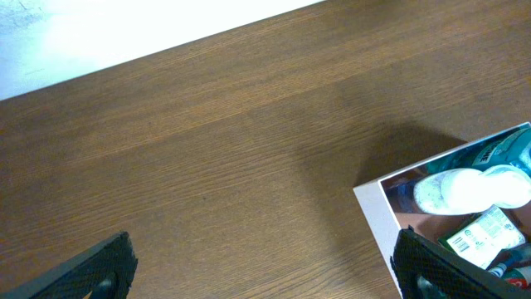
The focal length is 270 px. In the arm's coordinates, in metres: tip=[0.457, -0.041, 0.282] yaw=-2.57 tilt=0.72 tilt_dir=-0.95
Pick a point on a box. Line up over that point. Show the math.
Box: at (387, 220)
Spot straight below the gripper: (273, 228)
Offset right in the picture: about 0.130 m
Offset up in the picture: about 0.012 m
Picture right, in the arm's axes = (cos(yaw), sin(yaw)) = (cos(-2.57), sin(-2.57)) = (-0.841, -0.541)
Picture up, in the arm's axes = (-sin(yaw), cos(yaw)) = (0.541, -0.841)
Move = offset right * picture right + offset up * picture up = 0.130 * (-0.841, -0.541) + 0.012 * (0.541, -0.841) = (-0.103, -0.080) m
New position = tip + move = (0.457, -0.041) + (-0.103, -0.080) = (0.354, -0.121) m
Distance to move = sqrt((-0.103)^2 + (-0.080)^2) = 0.130 m
Lined up to begin with (within 0.02 m)? 0.130 >= 0.02, so no
